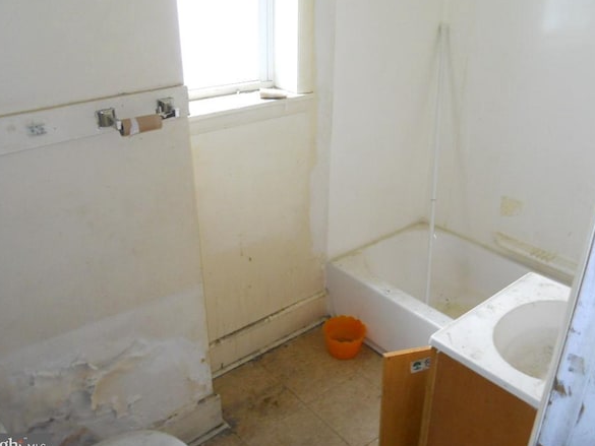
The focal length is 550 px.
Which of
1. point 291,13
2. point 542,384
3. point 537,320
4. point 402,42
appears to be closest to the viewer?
point 542,384

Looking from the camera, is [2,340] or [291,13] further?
[291,13]

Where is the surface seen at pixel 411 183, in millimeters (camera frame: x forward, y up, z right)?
(2660, 194, 555)

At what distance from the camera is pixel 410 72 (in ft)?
7.80

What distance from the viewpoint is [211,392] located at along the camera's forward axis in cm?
196

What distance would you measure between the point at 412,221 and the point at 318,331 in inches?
29.4

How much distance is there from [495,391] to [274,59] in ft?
4.61

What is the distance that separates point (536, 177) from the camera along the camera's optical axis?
230cm

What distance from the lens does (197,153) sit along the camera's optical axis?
1851mm

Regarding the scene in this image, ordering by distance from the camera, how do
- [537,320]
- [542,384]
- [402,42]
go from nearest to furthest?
1. [542,384]
2. [537,320]
3. [402,42]

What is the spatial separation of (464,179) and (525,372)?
128cm

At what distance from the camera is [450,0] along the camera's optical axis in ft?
7.72

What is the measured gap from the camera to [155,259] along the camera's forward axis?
1.63m

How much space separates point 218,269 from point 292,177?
47 cm

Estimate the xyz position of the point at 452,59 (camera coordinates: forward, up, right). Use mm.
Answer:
(2434, 733, 692)

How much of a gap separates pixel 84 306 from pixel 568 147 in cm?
186

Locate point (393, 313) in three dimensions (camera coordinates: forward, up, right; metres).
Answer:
(2.23, -0.37, 0.39)

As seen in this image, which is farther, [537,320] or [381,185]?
[381,185]

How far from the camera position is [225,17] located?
1.92m

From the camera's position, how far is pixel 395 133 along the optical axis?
245cm

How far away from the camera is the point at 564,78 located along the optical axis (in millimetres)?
2093

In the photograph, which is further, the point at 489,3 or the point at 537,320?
the point at 489,3

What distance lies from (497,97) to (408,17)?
51cm
